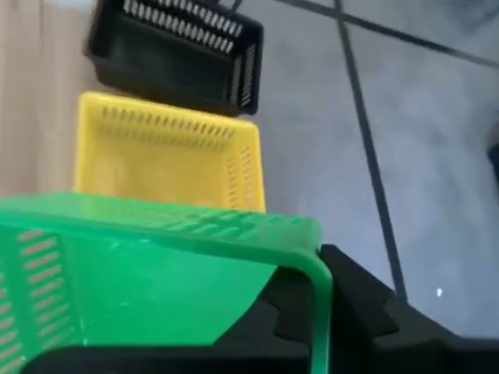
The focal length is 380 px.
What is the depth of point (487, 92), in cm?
265.1
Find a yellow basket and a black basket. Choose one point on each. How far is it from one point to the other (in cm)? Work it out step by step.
Yellow basket: pixel (160, 152), depth ≈ 35.3 cm
Black basket: pixel (173, 48), depth ≈ 39.8 cm
Offset in the image plane ≈ 11.7 cm
Depth offset = 39.8 - 35.3 = 4.5 cm
Straight-line distance = √(offset in the image plane² + depth offset²) = √(11.7² + 4.5²) = 12.5 cm
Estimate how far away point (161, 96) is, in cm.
34.8
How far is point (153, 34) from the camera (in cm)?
39.2
